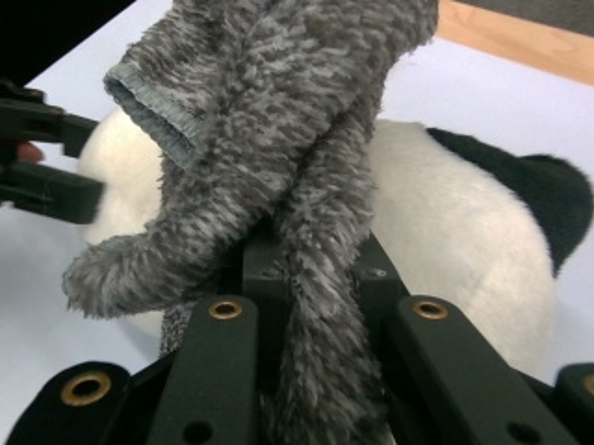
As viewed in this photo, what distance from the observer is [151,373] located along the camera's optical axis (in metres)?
0.065

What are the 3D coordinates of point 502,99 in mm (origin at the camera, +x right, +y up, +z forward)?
(148, 89, 300)

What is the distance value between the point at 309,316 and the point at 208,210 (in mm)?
30

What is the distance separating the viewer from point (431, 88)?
0.318 metres

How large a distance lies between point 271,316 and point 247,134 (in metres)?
0.037

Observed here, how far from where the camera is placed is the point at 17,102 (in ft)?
0.698

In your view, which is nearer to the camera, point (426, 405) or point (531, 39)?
point (426, 405)

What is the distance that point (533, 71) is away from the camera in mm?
309

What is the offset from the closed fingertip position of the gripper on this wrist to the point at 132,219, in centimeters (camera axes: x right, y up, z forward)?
(-7.9, 0.8, 7.2)

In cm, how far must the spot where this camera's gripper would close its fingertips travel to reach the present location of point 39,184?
14.1

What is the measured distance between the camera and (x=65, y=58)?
1.368 feet

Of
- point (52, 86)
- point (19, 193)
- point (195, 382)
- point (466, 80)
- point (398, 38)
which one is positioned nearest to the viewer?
point (195, 382)

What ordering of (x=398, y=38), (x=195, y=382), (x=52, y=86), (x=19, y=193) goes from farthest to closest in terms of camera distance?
(x=52, y=86), (x=19, y=193), (x=398, y=38), (x=195, y=382)

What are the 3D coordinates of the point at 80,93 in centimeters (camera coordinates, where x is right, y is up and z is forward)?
(-21.6, 12.9, 38.7)

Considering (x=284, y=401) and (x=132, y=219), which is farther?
(x=132, y=219)

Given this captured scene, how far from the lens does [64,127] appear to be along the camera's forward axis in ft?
0.716

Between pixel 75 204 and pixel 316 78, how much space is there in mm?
151

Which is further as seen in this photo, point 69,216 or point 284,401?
point 69,216

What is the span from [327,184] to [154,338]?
0.210 m

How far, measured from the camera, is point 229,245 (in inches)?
3.49

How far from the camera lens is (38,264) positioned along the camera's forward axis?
300mm

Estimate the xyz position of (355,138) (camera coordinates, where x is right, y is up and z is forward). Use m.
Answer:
(0.013, 0.019, 0.091)

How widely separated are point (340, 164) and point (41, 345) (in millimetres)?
274

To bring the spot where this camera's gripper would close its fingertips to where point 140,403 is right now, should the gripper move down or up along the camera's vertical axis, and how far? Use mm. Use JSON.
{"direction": "down", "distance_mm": 22}

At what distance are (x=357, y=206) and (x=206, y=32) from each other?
0.196ft

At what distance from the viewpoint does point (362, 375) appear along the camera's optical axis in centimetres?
7.4

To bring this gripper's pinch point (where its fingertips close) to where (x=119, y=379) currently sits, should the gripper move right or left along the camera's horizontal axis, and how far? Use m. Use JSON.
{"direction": "left", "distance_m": 0.027}
